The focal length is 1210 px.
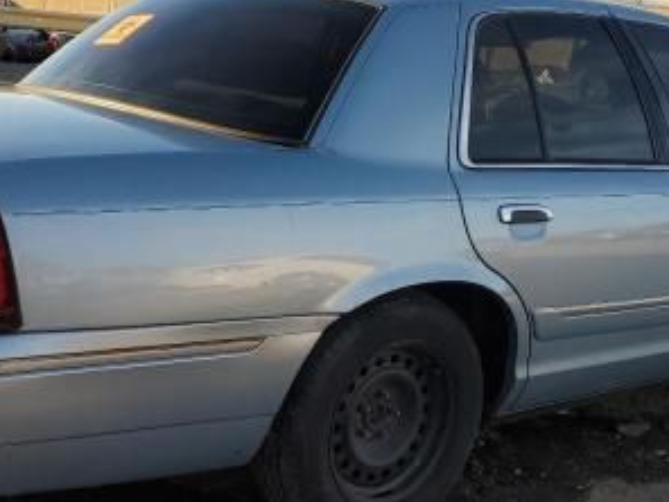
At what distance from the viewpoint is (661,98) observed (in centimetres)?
415

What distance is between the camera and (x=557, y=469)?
4157 millimetres

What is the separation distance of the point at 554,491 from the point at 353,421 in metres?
0.99

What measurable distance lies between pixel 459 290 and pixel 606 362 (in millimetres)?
778

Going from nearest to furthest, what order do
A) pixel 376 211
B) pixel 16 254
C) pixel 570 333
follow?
pixel 16 254 < pixel 376 211 < pixel 570 333

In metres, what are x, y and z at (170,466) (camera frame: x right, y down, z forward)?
(-0.40, 0.52, 2.91)

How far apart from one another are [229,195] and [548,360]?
4.36 ft

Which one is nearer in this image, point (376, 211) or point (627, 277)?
point (376, 211)

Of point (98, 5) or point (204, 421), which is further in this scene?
point (98, 5)

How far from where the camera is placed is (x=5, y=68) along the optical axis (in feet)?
65.2

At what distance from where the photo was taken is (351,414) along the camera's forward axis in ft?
10.7

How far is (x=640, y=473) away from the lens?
4.18m

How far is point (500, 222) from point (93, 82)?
1303 mm

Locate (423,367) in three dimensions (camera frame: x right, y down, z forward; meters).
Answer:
(0.25, 0.33, 3.44)

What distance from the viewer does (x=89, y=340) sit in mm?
2655

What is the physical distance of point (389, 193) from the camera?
3.18 m

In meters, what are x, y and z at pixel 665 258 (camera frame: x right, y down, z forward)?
(1.08, 0.03, 3.95)

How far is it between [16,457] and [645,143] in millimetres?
2360

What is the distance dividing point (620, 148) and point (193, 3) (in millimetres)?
1459

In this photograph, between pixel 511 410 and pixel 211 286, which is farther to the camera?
pixel 511 410

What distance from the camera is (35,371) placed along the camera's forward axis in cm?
259

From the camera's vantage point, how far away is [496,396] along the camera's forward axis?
3.68m

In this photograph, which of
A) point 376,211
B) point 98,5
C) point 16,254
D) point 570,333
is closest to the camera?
point 16,254
